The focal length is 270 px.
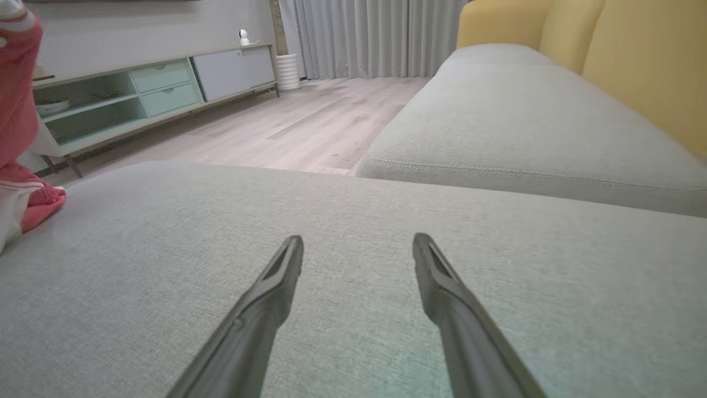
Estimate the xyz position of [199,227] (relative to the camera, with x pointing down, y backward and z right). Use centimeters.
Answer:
(0.6, -26.5, -15.1)

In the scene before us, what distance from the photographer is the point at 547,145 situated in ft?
1.406

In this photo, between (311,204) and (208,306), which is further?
(311,204)

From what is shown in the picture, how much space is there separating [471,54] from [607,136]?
137.7cm

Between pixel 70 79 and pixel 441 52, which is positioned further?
pixel 441 52

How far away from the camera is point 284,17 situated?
3.125m

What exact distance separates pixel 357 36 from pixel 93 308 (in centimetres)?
384.9

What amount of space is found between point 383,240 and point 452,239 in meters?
0.054

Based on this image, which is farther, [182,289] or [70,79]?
[70,79]

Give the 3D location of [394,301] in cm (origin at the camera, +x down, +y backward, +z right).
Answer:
(5.0, -17.1, 2.5)

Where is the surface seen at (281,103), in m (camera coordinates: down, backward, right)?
(-1.140, -2.619, -0.699)

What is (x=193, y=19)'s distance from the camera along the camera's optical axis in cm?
219.9

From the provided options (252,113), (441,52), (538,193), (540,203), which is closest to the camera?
(540,203)

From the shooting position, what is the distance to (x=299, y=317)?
0.167m

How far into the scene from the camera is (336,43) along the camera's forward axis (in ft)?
11.168

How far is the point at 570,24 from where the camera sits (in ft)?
4.167

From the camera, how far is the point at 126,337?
0.551 feet

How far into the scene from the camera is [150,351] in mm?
158

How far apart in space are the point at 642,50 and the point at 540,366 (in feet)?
3.233

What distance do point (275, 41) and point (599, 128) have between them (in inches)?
134.48

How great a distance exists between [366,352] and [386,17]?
12.373 ft

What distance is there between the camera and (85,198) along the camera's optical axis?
1.214 feet

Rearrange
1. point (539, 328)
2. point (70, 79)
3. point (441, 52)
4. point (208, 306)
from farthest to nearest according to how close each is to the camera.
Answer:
point (441, 52) → point (70, 79) → point (208, 306) → point (539, 328)
